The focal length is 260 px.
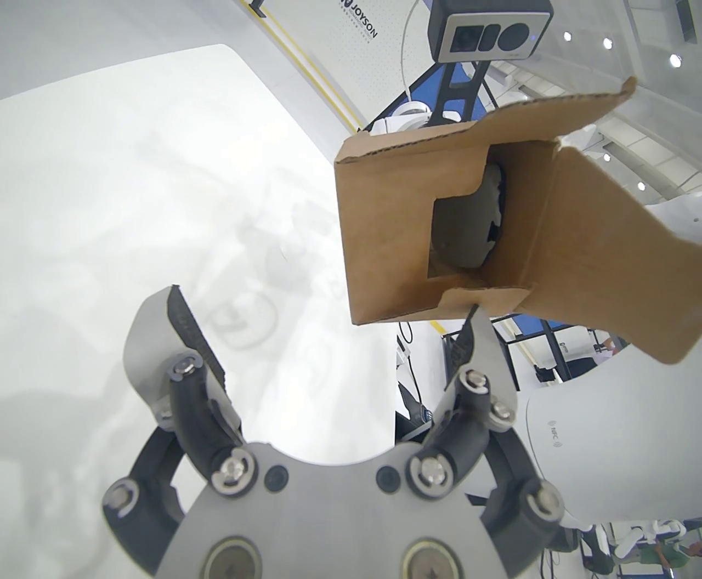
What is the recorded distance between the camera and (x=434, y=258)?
0.14 m

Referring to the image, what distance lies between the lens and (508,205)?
0.385ft

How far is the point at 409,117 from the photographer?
0.30 m

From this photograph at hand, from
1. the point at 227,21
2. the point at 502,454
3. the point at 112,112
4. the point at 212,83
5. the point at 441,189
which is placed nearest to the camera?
the point at 502,454

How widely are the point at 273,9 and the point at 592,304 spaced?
133.53 inches

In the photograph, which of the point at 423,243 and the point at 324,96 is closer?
the point at 423,243

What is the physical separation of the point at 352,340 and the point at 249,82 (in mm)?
518

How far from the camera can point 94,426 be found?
171mm

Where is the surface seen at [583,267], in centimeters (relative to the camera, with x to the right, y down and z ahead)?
(8.9, -1.0, 9.0)

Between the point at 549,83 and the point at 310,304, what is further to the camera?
the point at 549,83

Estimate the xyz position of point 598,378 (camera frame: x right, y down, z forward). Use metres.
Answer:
(0.400, 0.129, 0.373)

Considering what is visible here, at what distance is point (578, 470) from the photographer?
335mm

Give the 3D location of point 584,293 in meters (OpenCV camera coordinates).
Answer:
(0.091, 0.000, 0.091)

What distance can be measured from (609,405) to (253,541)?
1.642 feet

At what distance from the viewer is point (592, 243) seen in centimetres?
8.5

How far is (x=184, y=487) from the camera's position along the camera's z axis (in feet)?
0.64

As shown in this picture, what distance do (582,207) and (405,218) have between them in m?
0.06

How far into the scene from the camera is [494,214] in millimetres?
124

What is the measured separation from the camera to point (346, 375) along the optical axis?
39.2 centimetres

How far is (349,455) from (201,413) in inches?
12.92

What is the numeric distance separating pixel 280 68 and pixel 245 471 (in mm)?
2787

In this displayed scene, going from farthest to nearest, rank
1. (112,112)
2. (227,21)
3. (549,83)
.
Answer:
1. (549,83)
2. (227,21)
3. (112,112)

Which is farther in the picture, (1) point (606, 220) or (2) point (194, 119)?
(2) point (194, 119)
